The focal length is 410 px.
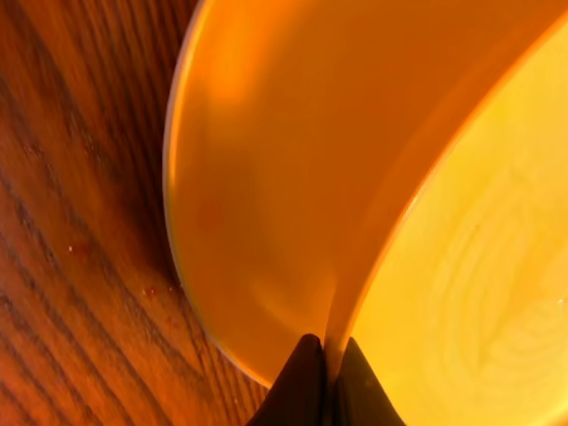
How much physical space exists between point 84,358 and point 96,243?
0.036 meters

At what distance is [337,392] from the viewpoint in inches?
2.84

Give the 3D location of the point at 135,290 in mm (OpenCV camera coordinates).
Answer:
(-42, 22, 122)

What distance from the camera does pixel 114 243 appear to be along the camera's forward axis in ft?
0.378

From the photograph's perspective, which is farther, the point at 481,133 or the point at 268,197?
the point at 268,197

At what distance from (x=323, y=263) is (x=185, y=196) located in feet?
0.156

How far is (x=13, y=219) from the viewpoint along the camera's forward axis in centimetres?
10.3

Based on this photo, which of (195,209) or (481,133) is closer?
(481,133)

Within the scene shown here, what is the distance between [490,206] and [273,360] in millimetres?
77

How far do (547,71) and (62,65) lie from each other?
111mm

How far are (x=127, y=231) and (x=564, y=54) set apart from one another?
11.8 cm

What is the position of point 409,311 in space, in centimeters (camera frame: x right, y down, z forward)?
(3.2, 2.5, 10.2)

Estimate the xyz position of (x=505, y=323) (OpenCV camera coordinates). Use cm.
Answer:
(6.8, 3.4, 11.8)

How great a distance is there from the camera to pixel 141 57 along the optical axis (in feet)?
0.338

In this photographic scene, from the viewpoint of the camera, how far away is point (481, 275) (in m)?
0.107

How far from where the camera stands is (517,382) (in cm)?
13.3

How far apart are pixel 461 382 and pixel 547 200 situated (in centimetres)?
6.1

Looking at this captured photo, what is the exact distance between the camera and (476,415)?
0.132 meters

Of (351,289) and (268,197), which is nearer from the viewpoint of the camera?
(351,289)

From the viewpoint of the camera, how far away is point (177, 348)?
135 millimetres

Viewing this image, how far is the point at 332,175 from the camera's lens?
120 mm
